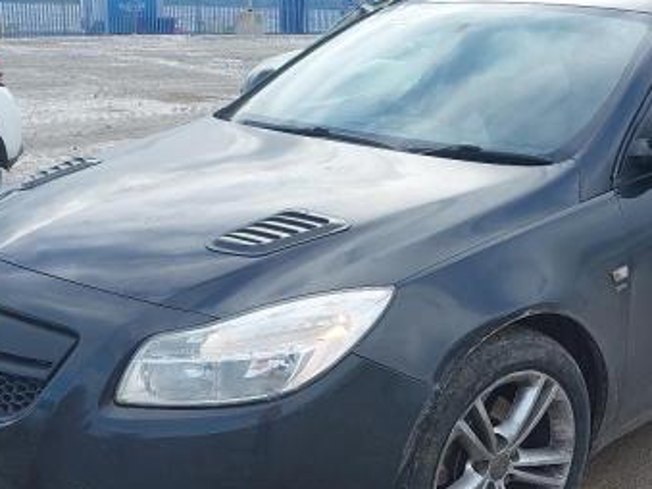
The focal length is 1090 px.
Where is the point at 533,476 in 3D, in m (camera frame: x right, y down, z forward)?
(0.60, 0.67, 3.12)

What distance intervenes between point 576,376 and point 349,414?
2.82 feet

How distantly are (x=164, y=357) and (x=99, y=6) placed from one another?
29679 millimetres

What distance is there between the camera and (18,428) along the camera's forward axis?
264 centimetres

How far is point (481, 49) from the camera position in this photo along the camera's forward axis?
155 inches

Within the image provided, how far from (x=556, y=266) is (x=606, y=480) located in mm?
1118

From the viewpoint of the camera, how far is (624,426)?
11.3ft

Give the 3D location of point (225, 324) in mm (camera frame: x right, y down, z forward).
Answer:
(-236, 190, 2591)

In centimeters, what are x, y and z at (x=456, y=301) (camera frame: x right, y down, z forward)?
(33, 14, 277)

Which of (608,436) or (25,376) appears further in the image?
(608,436)

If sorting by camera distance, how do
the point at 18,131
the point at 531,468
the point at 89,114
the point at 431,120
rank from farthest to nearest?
1. the point at 89,114
2. the point at 18,131
3. the point at 431,120
4. the point at 531,468

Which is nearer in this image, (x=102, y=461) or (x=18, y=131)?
(x=102, y=461)

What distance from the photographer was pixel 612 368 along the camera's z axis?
3.24m

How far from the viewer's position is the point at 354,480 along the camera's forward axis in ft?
8.55

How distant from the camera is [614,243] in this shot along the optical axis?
3.21 meters

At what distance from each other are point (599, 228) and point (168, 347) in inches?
53.2

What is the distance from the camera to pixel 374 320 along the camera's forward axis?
2.64 m

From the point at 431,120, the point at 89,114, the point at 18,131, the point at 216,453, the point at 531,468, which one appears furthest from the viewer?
the point at 89,114

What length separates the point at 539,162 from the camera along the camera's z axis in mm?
3304

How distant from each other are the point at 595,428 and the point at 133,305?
4.95 feet

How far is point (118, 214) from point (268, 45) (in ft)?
79.1

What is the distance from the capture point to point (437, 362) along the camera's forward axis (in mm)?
2683
